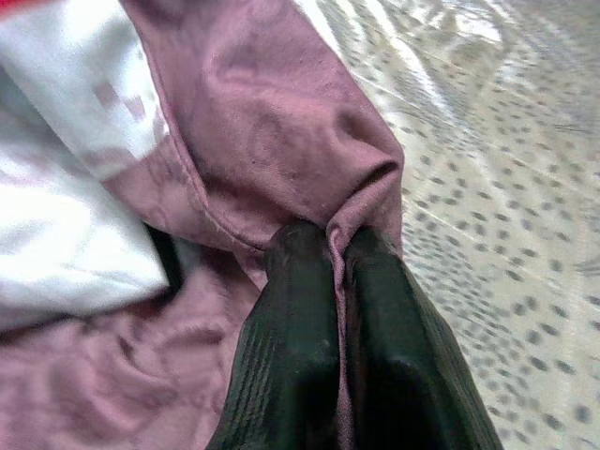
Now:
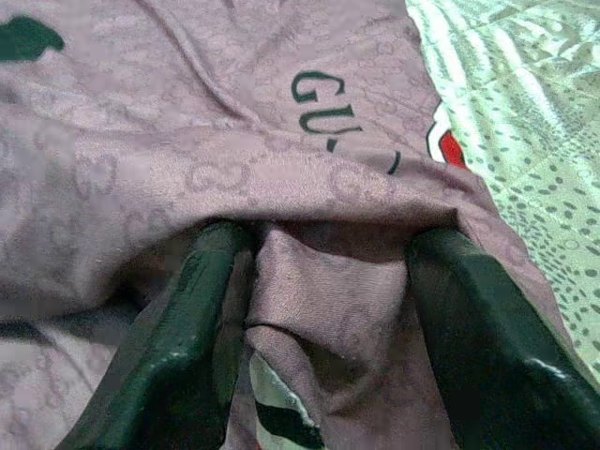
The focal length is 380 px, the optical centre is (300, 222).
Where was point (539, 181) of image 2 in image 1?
[443, 187]
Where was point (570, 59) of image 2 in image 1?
[439, 28]
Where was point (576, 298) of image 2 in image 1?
[514, 353]
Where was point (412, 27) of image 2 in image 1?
out of view
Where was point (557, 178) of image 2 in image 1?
[459, 180]
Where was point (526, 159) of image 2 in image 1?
[423, 158]
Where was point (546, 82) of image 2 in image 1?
[424, 55]
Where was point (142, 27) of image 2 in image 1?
out of view
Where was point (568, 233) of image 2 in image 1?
[486, 257]
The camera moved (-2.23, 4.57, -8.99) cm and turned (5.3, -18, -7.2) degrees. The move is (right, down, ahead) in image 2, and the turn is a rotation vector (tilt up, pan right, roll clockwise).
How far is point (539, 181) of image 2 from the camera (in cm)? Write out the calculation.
In image 1: (443, 187)
Lens distortion: small
Without the rotation = (443, 187) rotated by (-5.3, 18, 7.2) degrees = (605, 249)
Parallax in y = 249 − 181 = 68 px
Pixels from centre = 249 − 222 = 27 px
Depth = (focal length × move down − pixels from centre × move ahead) ÷ parallax = (380 × 4.57 − 27 × (-8.99)) ÷ 68 = (1736.6 − (-242.73)) ÷ 68 = 1979.33 ÷ 68 = 29.1 cm
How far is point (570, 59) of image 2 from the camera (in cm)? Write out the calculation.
In image 1: (439, 28)
Lens distortion: small
Without the rotation = (439, 28) rotated by (-5.3, 18, 7.2) degrees = (614, 67)
Parallax in x = 614 − 570 = 44 px
Pixels from centre = 614 − 300 = 314 px
Depth = (focal length × move right − pixels from centre × move ahead) ÷ parallax = (380 × (-2.23) − 314 × (-8.99)) ÷ 44 = (-847.4 − (-2822.86)) ÷ 44 = 1975.46 ÷ 44 = 44.9 cm
